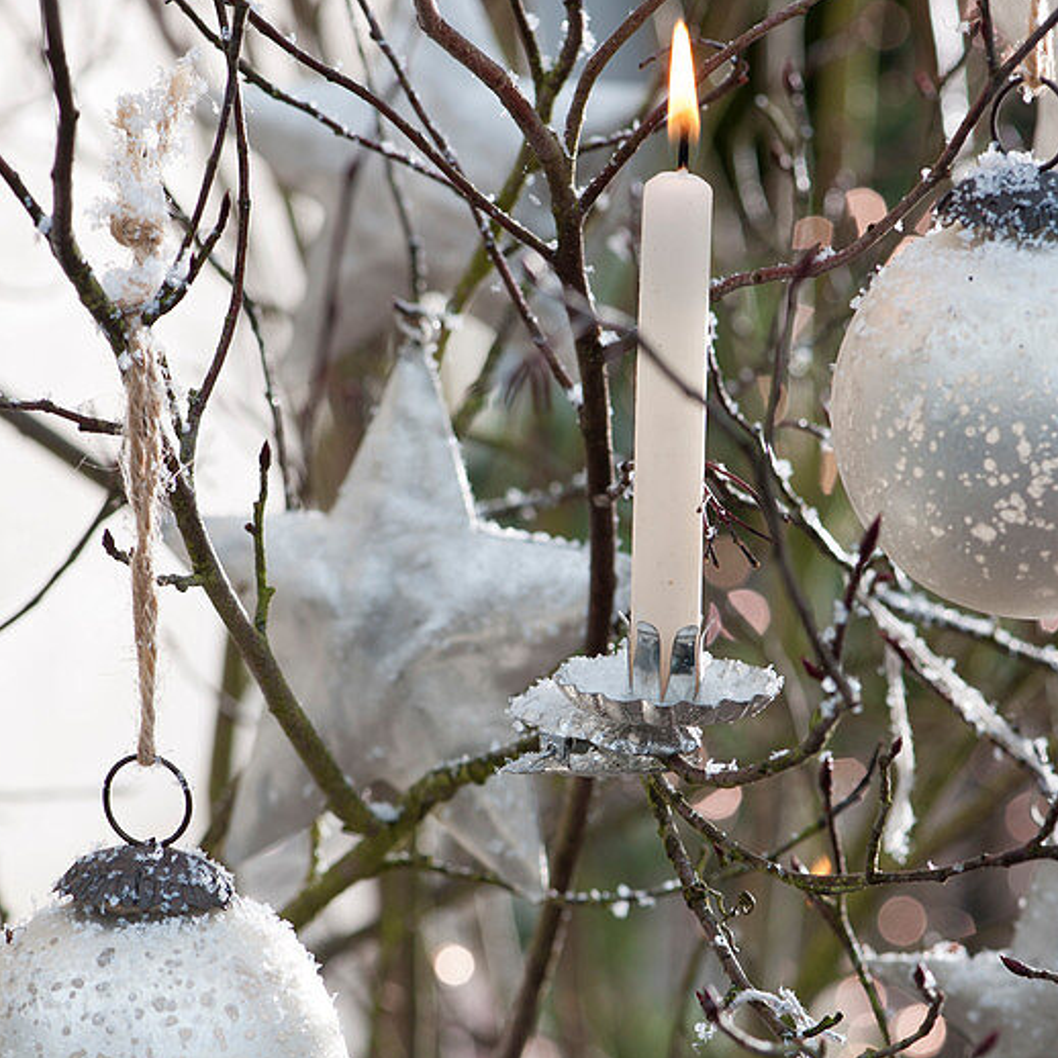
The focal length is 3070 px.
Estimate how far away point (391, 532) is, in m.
0.66
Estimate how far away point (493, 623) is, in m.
0.65
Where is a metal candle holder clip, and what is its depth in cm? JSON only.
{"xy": [638, 707], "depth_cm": 50.4}
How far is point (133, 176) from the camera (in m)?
0.53
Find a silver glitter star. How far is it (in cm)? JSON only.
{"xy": [405, 632], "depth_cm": 65.6}
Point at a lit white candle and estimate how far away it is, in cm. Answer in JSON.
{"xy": [672, 385], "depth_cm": 49.2}
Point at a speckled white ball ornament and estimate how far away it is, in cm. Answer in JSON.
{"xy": [1036, 399], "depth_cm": 54.0}
